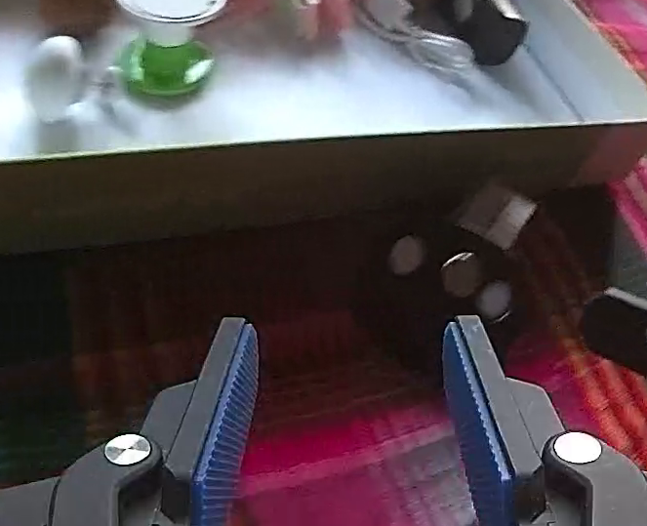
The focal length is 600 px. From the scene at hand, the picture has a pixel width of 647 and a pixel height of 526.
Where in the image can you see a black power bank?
[482,6]

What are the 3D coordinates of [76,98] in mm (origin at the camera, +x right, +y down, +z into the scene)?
(-81, -51, 179)

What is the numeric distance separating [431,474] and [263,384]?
47mm

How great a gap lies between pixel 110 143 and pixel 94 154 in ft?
0.169

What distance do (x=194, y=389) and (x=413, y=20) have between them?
8.11 inches

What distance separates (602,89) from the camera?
22.3cm

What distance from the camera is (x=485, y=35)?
23.3cm

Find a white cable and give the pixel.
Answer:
(409, 30)

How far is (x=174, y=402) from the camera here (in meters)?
0.096

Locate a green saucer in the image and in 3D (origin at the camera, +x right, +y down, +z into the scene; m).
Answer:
[167,59], at (-0.052, -0.065, 0.184)

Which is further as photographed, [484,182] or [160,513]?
[484,182]

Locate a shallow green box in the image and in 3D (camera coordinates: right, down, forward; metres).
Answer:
[253, 191], at (-0.018, -0.018, 0.151)

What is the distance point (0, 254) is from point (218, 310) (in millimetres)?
60

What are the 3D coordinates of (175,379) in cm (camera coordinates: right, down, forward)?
(-3.6, 2.9, 14.2)

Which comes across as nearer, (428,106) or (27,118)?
(27,118)

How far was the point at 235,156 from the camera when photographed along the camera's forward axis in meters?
0.139

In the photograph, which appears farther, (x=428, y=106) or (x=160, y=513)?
(x=428, y=106)

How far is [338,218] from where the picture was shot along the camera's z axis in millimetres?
178

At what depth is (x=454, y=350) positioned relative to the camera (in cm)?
11.2

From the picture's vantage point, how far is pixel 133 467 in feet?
0.256

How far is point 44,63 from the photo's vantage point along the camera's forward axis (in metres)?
0.154
